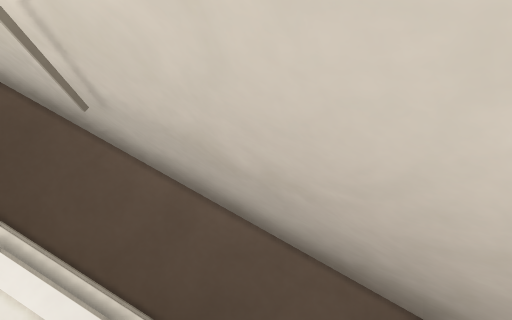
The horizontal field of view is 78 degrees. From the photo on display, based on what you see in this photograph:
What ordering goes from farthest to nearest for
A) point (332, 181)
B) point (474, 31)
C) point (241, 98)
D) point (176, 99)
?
point (176, 99), point (332, 181), point (241, 98), point (474, 31)

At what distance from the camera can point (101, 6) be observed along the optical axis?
0.627 metres

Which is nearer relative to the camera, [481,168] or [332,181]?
[481,168]

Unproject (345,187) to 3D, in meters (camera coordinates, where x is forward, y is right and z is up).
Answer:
(0.767, 0.218, -0.067)

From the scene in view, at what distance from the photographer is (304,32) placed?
42.0 cm

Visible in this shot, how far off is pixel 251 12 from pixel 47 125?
2.048m

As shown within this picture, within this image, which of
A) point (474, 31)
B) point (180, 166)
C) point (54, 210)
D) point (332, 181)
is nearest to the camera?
point (474, 31)

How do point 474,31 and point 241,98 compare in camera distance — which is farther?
point 241,98

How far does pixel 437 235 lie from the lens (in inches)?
28.95

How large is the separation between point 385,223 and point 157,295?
1.321 meters

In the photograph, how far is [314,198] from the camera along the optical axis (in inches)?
37.15

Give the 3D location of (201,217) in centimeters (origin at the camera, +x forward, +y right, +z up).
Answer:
(182.7, -31.6, -33.4)

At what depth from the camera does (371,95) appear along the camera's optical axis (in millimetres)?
457

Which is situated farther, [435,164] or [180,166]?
[180,166]

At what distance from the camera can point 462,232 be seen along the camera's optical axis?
2.176ft

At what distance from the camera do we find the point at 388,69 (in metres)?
0.402

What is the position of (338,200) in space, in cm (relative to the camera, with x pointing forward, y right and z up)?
(86.1, 22.6, -11.1)

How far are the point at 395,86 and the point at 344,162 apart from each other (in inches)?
10.47

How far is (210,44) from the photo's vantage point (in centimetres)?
55.0

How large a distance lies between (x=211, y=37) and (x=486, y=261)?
0.770 metres

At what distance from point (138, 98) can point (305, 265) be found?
1269 mm

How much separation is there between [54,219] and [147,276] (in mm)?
638

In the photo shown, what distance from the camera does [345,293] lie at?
170.7cm
